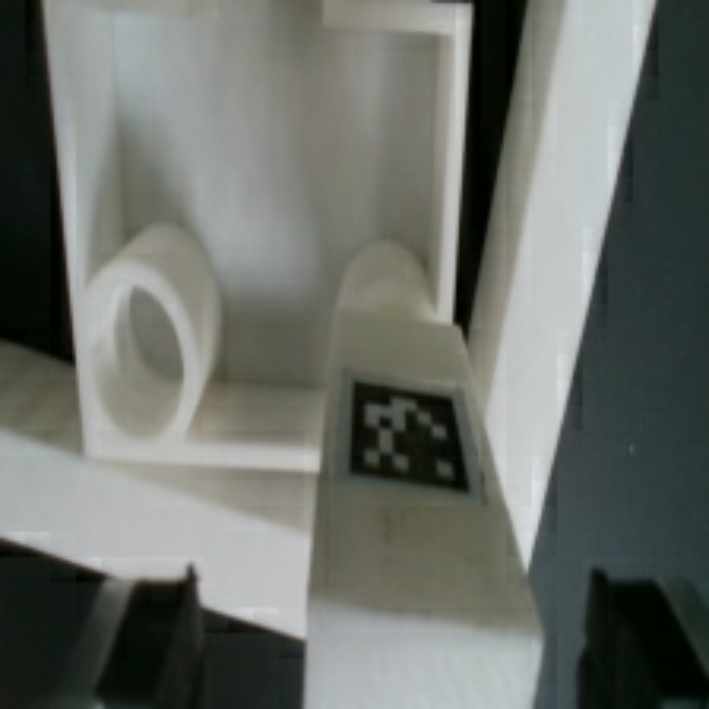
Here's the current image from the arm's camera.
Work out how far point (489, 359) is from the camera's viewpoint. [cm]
14.4 cm.

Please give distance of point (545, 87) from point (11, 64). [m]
0.154 m.

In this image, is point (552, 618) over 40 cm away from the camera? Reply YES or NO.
NO.

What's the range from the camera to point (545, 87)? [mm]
125 mm.

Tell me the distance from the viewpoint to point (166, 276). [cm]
13.4 cm.

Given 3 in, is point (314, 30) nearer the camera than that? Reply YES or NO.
NO.

